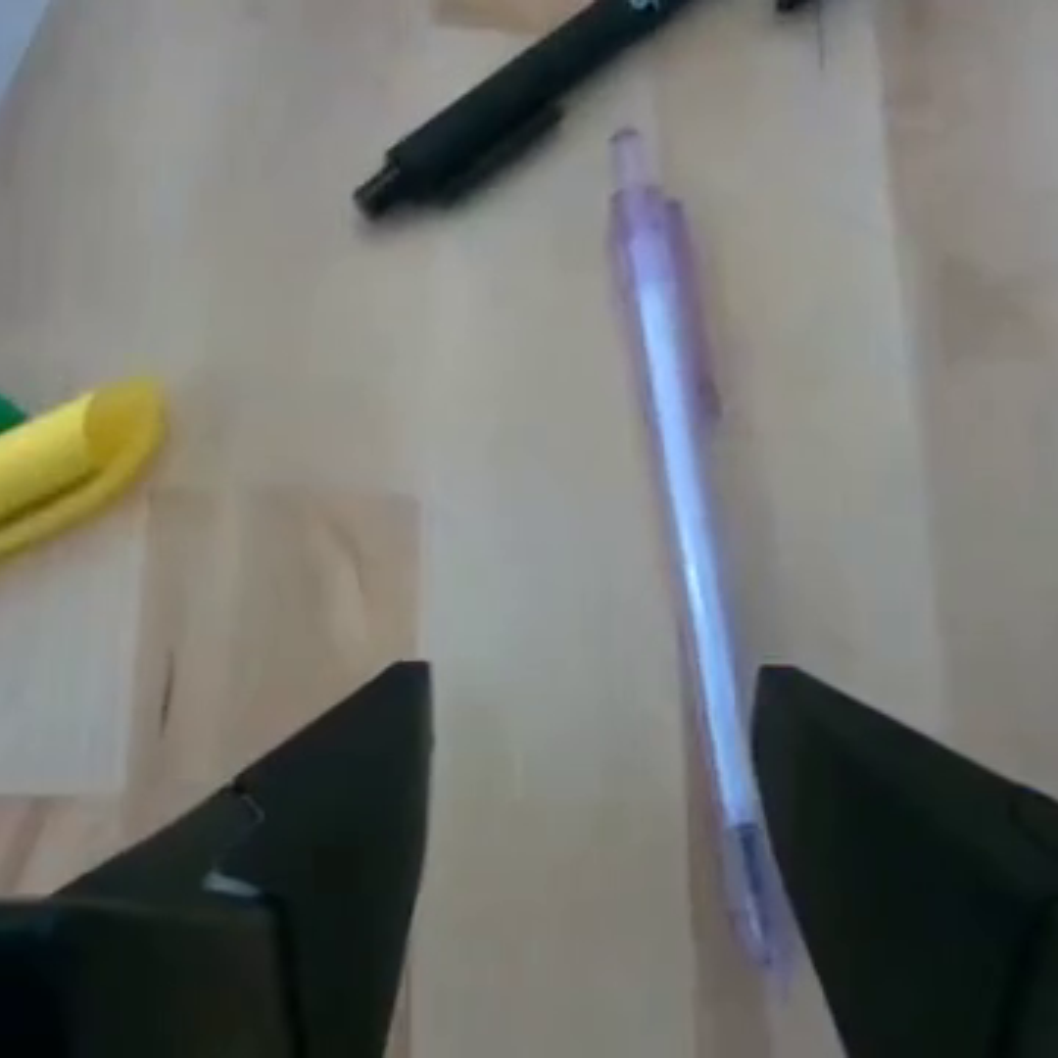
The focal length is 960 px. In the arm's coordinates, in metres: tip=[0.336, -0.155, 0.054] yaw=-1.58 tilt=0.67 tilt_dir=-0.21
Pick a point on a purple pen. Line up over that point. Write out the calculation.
Purple pen: pixel (686, 545)
Spot straight below the gripper: (522, 744)
Gap right in the picture: about 0.029 m
Gap up in the picture: about 0.034 m
Picture right, in the arm's axes = (cos(yaw), sin(yaw)) = (cos(-1.58), sin(-1.58)) = (-0.009, -1.000)
Picture up, in the arm's axes = (-sin(yaw), cos(yaw)) = (1.000, -0.009)
Move = gap right * picture right + gap up * picture up = 0.029 * (-0.009, -1.000) + 0.034 * (1.000, -0.009) = (0.034, -0.029) m
Goal = tip + move = (0.336, -0.155) + (0.034, -0.029) = (0.370, -0.184) m
Distance to move = sqrt(0.034^2 + (-0.029)^2) = 0.045 m
Already lined up (within 0.02 m)? 0.045 >= 0.02, so no
